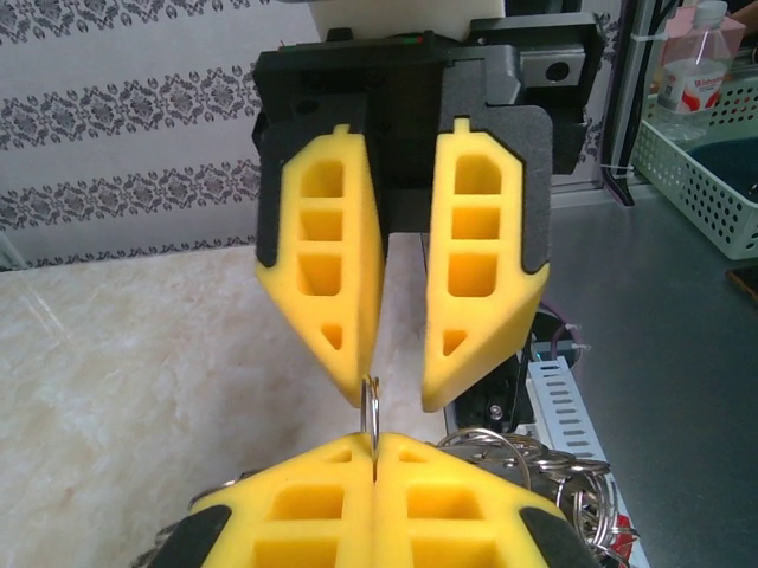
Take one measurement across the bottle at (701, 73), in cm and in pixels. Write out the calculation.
Physical span ≈ 6.9 cm
Opposite edges: (669, 62), (723, 81)
Span in pixels = √((723 − 669)² + (81 − 62)²) = 57 px
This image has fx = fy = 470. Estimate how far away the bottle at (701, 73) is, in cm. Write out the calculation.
Depth = focal length × physical span ÷ span in pixels = 470 × 6.9 ÷ 57 = 56.9 cm
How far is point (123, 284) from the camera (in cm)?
68.2
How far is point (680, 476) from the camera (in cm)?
37.0
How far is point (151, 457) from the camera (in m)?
0.452
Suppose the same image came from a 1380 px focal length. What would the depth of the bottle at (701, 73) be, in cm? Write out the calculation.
Depth = focal length × physical span ÷ span in pixels = 1380 × 6.9 ÷ 57 = 167.1 cm
